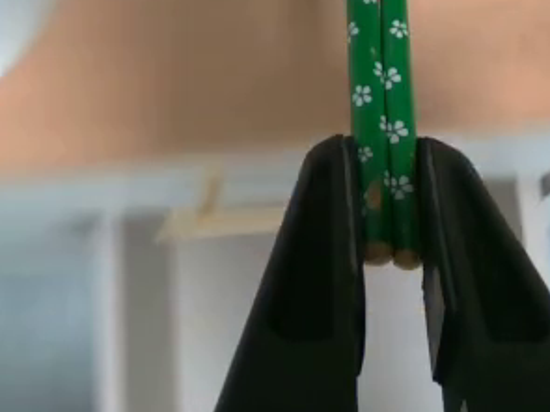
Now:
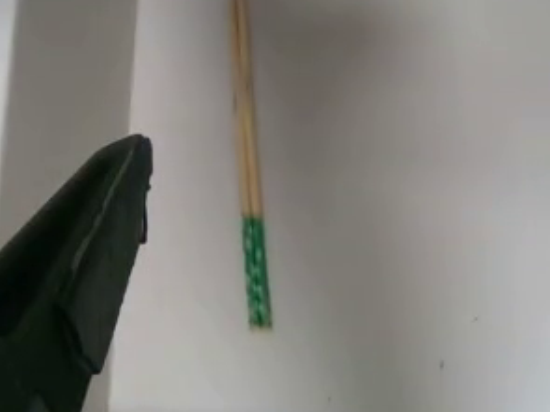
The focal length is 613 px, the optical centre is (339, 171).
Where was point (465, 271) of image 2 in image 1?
[411, 341]
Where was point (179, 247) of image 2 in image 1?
[218, 345]
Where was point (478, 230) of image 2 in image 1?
[417, 312]
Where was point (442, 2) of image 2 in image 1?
hidden
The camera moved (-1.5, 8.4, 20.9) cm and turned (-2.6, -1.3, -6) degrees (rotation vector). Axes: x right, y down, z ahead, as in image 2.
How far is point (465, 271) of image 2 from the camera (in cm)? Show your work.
In image 1: (411, 341)
Lens distortion: small
With the camera's turn undone = (411, 341) rotated by (2.6, 1.3, 6) degrees = (408, 319)
Shift in x = 408 - 465 = -57 px
Pixels from centre = 408 - 339 = 69 px
Depth = (focal length · move right - pixels from centre · move ahead) / shift = (613 · (-1.5) - 69 · 20.9) / (-57) = (-919.5 - 1442.1) / (-57) = -2361.6 / (-57) = 41.4 cm
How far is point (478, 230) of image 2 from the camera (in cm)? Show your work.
In image 1: (417, 312)
Lens distortion: small
With the camera's turn undone = (417, 312) rotated by (2.6, 1.3, 6) degrees = (417, 291)
Shift in x = 417 - 478 = -61 px
Pixels from centre = 417 - 339 = 78 px
Depth = (focal length · move right - pixels from centre · move ahead) / shift = (613 · (-1.5) - 78 · 20.9) / (-61) = (-919.5 - 1630.2) / (-61) = -2549.7 / (-61) = 41.8 cm
